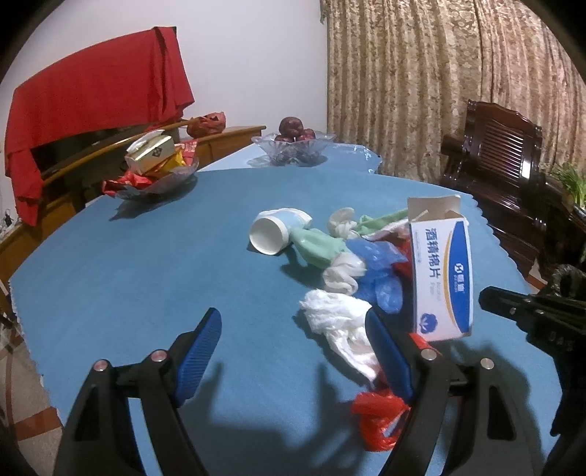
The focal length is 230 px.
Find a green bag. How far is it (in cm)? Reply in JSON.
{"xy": [318, 247], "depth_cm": 22.1}
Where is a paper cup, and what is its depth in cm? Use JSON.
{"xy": [273, 232], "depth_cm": 28.6}
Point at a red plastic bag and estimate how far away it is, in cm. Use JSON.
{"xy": [377, 413], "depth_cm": 10.7}
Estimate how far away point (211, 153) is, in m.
1.202
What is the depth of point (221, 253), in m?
0.307
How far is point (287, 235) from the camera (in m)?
0.289
